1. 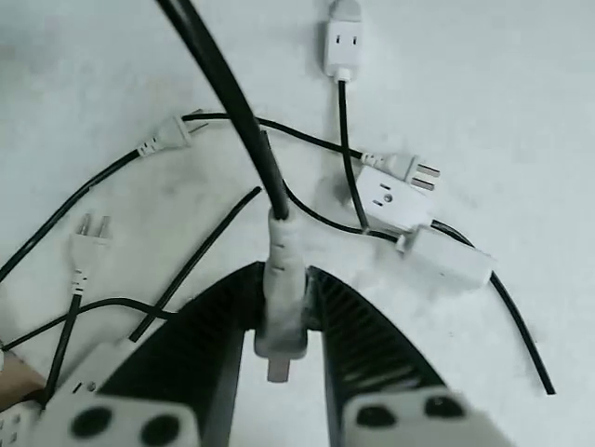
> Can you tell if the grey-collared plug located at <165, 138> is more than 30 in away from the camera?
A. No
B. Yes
A. No
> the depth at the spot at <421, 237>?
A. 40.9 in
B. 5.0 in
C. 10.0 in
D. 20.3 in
C. 10.0 in
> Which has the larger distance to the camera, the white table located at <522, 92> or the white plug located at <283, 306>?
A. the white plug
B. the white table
B. the white table
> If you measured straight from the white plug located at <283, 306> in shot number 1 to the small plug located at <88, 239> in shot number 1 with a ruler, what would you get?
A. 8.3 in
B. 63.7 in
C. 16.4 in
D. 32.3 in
A. 8.3 in
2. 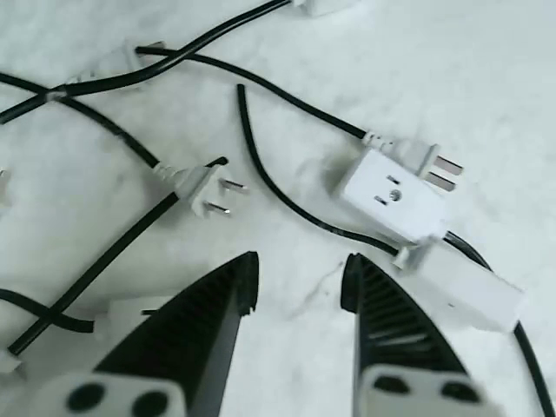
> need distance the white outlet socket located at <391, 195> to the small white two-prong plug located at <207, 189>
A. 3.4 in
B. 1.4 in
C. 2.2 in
A. 3.4 in
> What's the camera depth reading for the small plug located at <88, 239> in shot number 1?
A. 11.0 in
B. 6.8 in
A. 11.0 in
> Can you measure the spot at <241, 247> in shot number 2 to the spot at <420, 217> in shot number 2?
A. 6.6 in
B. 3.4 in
B. 3.4 in
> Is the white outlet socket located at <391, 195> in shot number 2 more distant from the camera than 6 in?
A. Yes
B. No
A. Yes
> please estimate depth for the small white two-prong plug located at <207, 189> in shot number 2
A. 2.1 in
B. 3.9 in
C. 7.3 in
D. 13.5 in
C. 7.3 in
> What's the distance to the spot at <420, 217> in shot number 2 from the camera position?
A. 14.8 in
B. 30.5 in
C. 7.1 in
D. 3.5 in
C. 7.1 in
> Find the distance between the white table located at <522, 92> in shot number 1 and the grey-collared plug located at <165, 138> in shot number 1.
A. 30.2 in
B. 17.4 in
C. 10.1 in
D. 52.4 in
C. 10.1 in
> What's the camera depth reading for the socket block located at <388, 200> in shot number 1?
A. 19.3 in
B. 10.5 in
B. 10.5 in
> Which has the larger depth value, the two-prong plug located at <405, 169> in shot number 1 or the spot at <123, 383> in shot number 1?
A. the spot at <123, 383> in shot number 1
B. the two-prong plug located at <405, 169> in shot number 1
B. the two-prong plug located at <405, 169> in shot number 1
